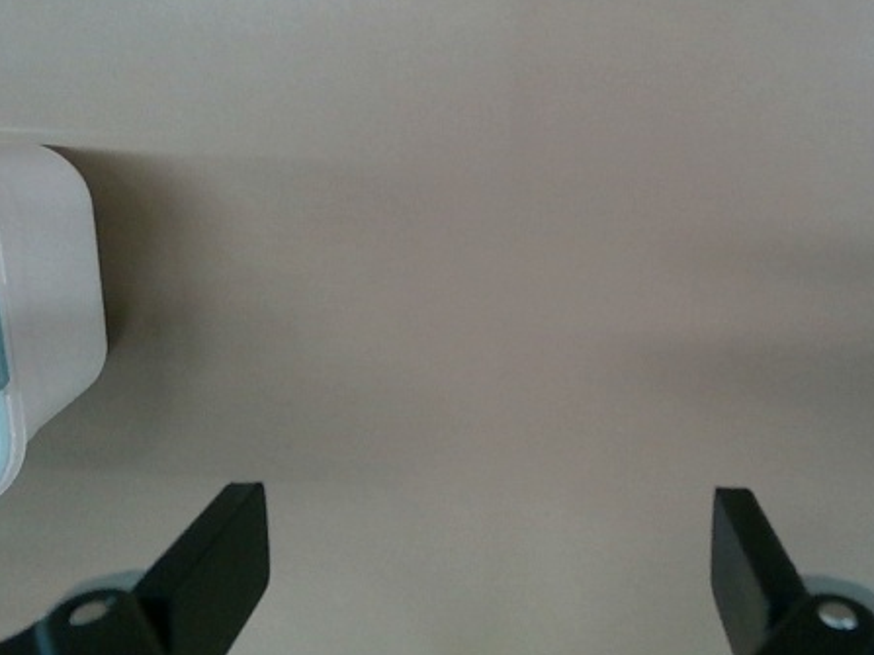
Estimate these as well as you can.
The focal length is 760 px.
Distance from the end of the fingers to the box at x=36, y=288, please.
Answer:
43.7 centimeters
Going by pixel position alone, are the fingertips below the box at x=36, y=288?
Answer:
yes
